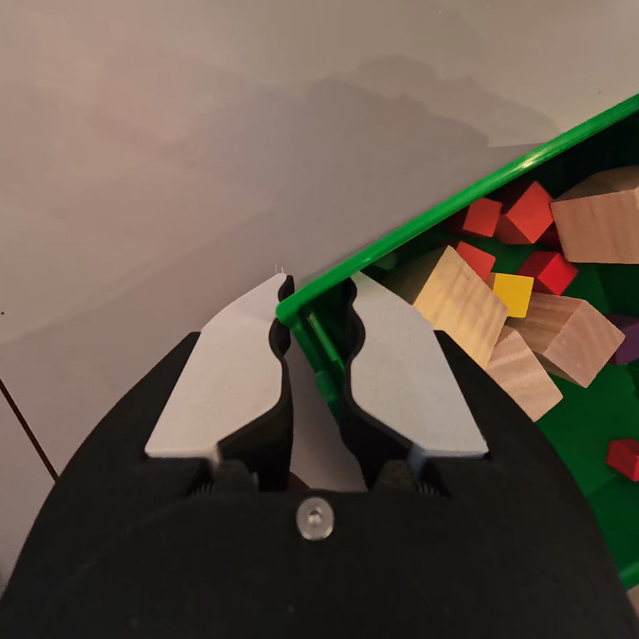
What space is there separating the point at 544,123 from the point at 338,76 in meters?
0.135

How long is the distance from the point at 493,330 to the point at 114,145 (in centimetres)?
22.5

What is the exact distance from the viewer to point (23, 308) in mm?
178

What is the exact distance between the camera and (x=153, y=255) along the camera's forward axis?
0.594ft

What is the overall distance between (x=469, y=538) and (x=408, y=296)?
11.2cm

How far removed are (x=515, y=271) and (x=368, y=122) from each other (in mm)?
136

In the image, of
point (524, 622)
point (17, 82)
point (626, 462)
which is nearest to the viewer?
point (524, 622)

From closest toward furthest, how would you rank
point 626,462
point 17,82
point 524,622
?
1. point 524,622
2. point 17,82
3. point 626,462

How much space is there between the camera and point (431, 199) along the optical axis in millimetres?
195

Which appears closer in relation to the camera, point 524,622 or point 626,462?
point 524,622

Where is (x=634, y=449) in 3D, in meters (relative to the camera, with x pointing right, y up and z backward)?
(0.234, -0.094, -0.240)

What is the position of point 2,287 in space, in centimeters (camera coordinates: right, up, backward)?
(-17.7, 1.9, -17.4)

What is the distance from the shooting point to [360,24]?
0.166 metres

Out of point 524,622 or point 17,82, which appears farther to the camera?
point 17,82

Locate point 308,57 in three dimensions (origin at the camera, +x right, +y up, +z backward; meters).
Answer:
(-0.006, 0.148, -0.167)

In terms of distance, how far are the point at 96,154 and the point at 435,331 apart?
195 mm

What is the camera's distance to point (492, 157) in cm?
19.4

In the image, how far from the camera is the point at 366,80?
0.569 feet

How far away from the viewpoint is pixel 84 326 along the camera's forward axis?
0.185 meters

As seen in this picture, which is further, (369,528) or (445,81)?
(445,81)

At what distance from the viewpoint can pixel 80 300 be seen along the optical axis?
7.15 inches

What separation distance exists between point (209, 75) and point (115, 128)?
59mm

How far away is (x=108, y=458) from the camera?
0.206ft
